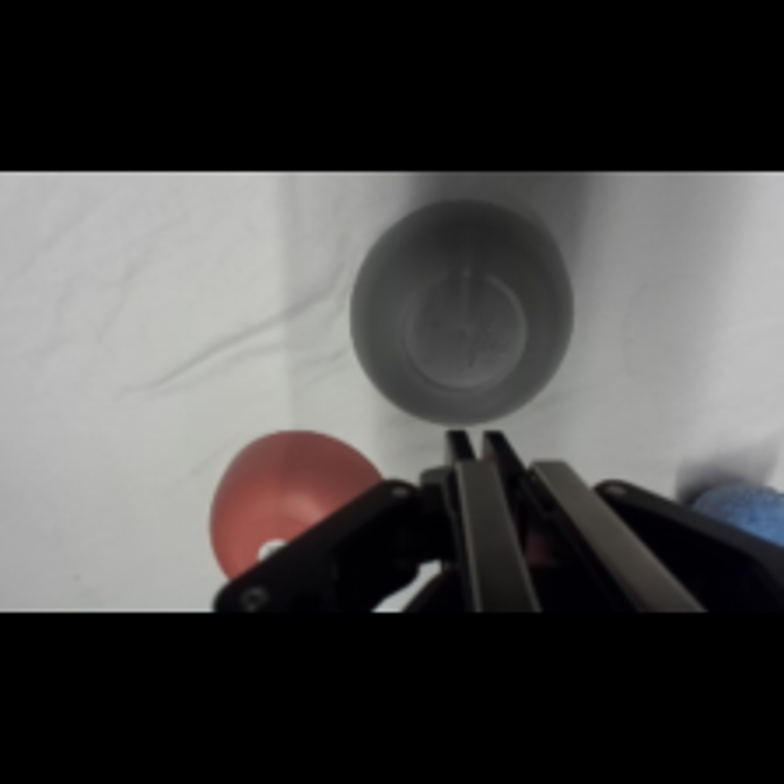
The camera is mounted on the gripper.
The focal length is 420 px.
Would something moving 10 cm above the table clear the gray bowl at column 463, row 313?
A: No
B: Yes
B
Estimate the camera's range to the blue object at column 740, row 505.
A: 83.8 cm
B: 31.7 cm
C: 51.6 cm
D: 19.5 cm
B
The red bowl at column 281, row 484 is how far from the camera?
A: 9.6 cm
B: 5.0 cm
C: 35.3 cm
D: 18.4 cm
C
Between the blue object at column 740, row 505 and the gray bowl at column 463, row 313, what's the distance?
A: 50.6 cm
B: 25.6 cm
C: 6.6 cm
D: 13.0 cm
B
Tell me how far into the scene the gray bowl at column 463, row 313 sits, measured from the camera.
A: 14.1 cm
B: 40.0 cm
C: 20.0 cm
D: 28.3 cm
D
